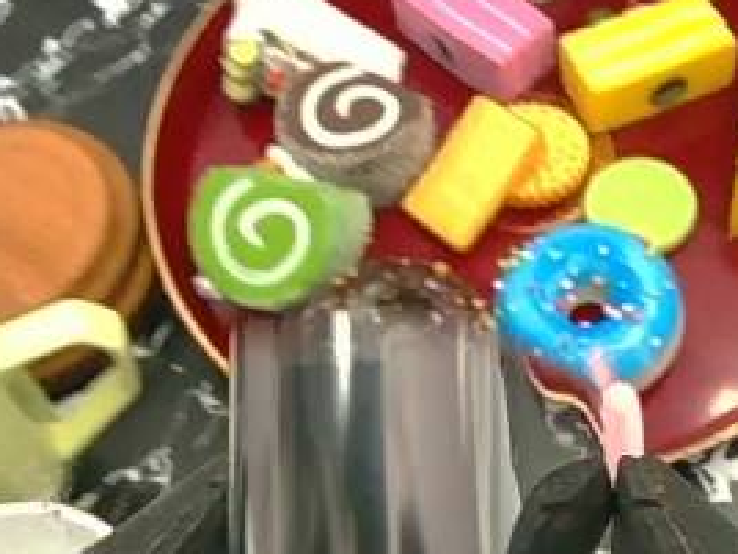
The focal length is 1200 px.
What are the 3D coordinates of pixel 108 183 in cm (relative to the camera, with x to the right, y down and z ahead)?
(-9.6, -3.4, 46.5)

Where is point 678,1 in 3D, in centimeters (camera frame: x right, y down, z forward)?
(12.7, -11.2, 48.3)

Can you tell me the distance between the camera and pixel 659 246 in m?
0.448

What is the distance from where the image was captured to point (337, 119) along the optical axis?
468 millimetres

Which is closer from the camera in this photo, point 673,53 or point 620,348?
point 620,348

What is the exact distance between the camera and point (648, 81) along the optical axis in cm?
47.1

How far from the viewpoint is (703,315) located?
43.9 centimetres

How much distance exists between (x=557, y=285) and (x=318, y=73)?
0.134 metres

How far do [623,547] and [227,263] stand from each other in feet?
1.080

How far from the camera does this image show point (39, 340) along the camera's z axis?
0.361 m

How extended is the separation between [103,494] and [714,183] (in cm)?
26.3

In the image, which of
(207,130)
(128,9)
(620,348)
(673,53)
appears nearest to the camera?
(620,348)

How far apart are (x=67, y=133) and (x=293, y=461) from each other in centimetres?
38.1

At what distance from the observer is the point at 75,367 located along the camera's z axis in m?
0.438

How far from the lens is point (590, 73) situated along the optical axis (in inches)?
18.49

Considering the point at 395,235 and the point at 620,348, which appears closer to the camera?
the point at 620,348

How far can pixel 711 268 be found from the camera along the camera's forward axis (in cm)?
44.9

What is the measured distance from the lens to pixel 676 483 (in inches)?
5.08

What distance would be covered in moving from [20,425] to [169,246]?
0.108 metres

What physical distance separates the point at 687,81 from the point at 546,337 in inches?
5.42

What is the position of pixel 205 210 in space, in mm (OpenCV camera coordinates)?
(-58, -23, 445)

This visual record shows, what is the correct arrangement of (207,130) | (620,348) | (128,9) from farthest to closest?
(128,9) > (207,130) > (620,348)
